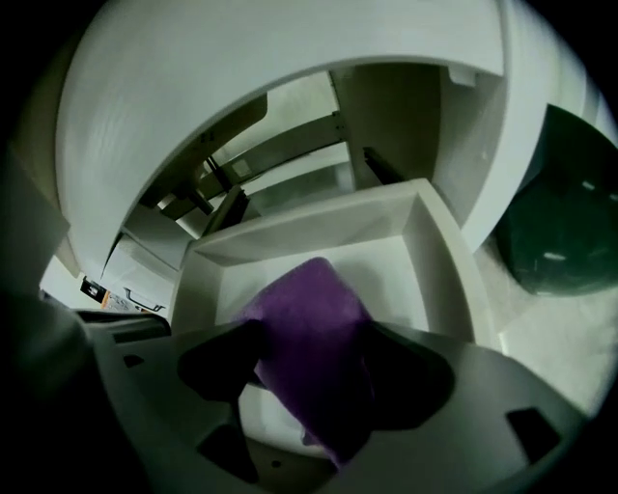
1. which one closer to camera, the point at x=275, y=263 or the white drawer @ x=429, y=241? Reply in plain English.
Of the white drawer @ x=429, y=241 and the point at x=275, y=263, the one nearer the lens is the white drawer @ x=429, y=241.
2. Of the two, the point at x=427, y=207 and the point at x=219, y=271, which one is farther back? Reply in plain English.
Between the point at x=219, y=271 and the point at x=427, y=207, the one that lies farther from the camera is the point at x=219, y=271.
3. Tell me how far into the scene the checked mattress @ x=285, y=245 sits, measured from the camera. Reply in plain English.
I'd need a view that shows the checked mattress, and this one doesn't.
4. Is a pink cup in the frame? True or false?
false
